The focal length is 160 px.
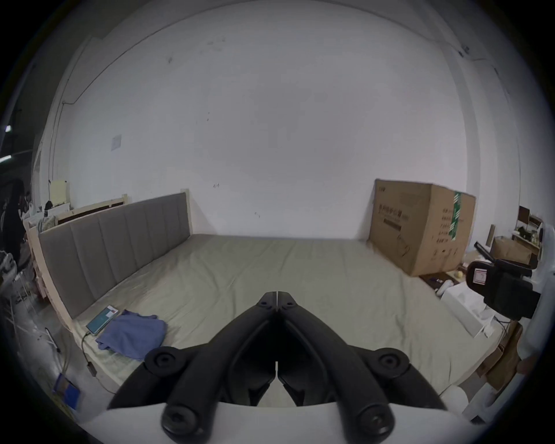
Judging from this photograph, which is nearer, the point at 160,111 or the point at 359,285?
the point at 359,285

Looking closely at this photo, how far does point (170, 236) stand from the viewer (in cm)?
100.3

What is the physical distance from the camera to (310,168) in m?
1.158

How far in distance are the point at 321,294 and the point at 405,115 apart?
159.5cm

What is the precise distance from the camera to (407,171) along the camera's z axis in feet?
3.556

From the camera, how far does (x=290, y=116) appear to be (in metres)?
1.060

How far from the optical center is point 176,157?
3.857 ft

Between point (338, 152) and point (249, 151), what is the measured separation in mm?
672

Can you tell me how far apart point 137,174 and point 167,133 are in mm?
542

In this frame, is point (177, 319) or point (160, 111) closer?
point (177, 319)

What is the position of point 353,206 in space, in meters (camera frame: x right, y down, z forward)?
(0.596, -0.130, 1.208)

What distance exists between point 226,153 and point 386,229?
4.276 feet

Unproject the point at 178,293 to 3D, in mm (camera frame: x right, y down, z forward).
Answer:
(-410, 294, 559)

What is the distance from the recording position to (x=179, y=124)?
43.18 inches

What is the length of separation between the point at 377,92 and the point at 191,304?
6.139 feet

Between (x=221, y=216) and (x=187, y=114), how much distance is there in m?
0.960

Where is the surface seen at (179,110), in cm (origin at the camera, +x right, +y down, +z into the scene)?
(-87.6, -99.6, 106.2)

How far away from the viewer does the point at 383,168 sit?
1.110 m

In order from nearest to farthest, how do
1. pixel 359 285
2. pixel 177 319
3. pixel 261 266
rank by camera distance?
pixel 177 319 → pixel 359 285 → pixel 261 266

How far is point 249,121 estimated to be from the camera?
1.085m

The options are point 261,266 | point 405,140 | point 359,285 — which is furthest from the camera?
point 405,140

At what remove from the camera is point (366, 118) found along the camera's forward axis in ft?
3.323
